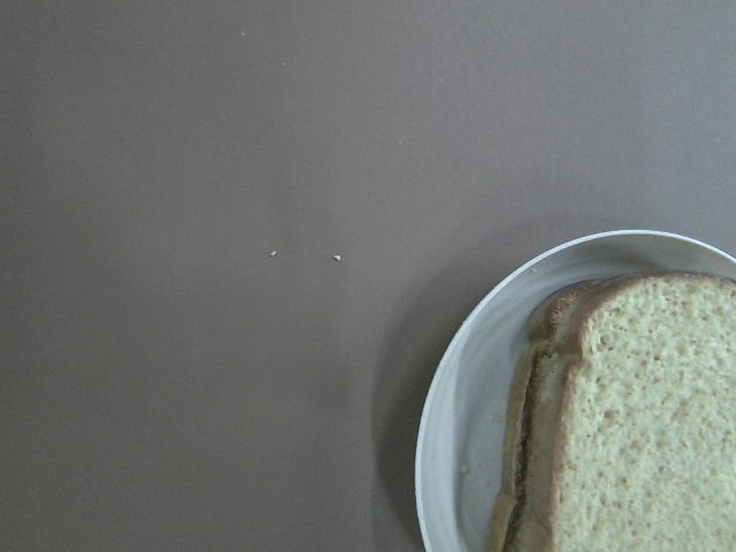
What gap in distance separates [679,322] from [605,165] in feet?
0.281

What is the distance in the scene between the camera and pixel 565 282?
22.7 cm

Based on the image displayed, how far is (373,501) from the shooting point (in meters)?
0.227

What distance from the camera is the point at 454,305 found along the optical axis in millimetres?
234

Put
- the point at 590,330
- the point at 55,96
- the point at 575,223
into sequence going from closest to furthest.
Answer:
1. the point at 590,330
2. the point at 55,96
3. the point at 575,223

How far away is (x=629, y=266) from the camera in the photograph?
0.771 ft

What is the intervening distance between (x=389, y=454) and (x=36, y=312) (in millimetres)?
153

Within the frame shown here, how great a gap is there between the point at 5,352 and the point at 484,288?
7.71 inches

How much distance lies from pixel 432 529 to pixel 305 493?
54 mm

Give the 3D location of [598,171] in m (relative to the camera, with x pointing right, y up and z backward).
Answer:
(0.106, 0.049, -0.246)

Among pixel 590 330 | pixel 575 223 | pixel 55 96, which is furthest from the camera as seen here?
pixel 575 223

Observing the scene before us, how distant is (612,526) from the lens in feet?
0.629

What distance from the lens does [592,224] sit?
9.63 inches

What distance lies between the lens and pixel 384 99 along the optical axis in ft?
0.758

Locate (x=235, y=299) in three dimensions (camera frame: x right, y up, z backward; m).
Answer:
(-0.055, -0.008, -0.220)

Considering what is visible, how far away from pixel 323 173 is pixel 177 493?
0.473ft

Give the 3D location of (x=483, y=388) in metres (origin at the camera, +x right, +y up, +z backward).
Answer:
(0.047, -0.044, -0.218)

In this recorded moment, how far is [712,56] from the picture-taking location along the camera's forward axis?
0.842 feet

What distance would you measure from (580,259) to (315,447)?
0.447 ft

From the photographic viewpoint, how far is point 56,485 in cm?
20.9

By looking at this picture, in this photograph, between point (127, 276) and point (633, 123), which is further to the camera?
point (633, 123)

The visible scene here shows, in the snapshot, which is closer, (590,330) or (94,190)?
(590,330)
